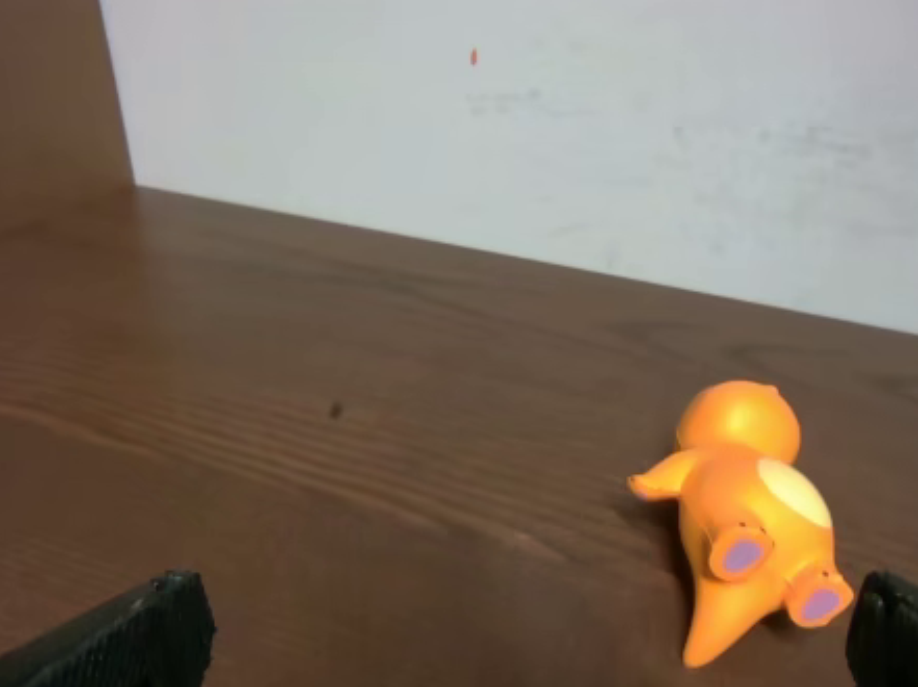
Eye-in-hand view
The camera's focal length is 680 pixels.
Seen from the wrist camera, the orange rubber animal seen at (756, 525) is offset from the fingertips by 9.5cm to the right.
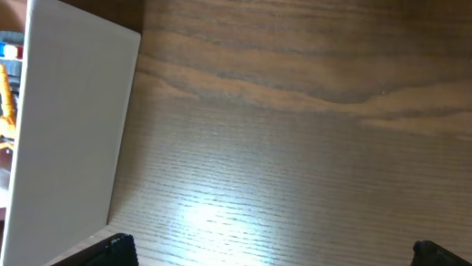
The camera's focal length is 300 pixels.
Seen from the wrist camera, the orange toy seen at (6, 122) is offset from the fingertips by 18.0cm to the left.
